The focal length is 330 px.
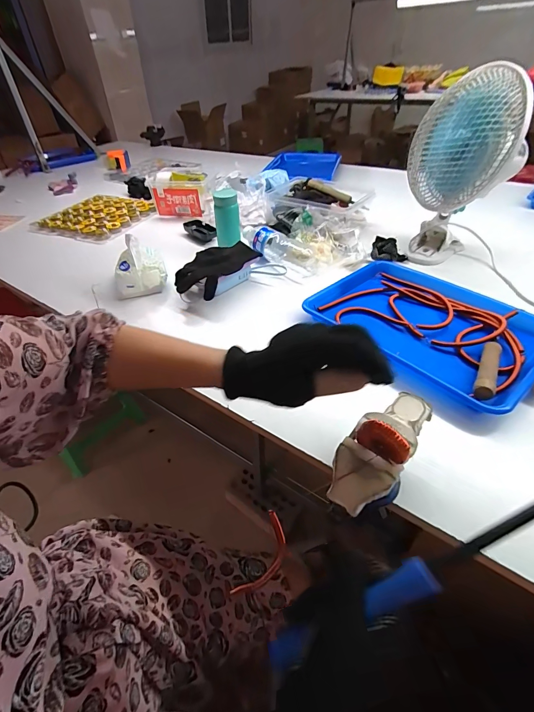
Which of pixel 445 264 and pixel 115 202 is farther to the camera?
pixel 115 202

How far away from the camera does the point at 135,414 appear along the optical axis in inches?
47.47

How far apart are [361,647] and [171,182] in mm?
1219

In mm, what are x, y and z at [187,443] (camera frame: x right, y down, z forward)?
(-330, 336, 1273)

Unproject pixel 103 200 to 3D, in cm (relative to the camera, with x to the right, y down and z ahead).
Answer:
(-54.2, -50.8, 102.6)

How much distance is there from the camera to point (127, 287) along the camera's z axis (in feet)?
2.104

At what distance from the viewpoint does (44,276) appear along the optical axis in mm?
999

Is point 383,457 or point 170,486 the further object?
point 170,486

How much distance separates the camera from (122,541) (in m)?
0.486

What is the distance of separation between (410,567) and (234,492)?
0.863m

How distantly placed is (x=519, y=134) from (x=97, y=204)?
105.0 centimetres

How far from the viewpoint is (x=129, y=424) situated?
1212 millimetres

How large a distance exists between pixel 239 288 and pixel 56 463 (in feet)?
3.221

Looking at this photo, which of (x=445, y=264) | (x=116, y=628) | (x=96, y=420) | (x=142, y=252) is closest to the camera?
(x=116, y=628)

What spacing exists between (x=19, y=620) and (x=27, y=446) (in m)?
0.150

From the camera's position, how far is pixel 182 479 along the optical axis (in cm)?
120.6

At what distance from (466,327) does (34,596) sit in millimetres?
644

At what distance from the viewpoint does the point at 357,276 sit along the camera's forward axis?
675 mm

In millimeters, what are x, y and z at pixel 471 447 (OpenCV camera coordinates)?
(278, 126, 489)

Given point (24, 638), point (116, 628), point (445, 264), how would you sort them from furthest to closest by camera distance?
1. point (445, 264)
2. point (116, 628)
3. point (24, 638)

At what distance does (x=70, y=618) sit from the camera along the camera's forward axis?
30.7 cm

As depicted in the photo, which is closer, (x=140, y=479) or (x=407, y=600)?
(x=407, y=600)

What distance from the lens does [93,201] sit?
1.017 meters
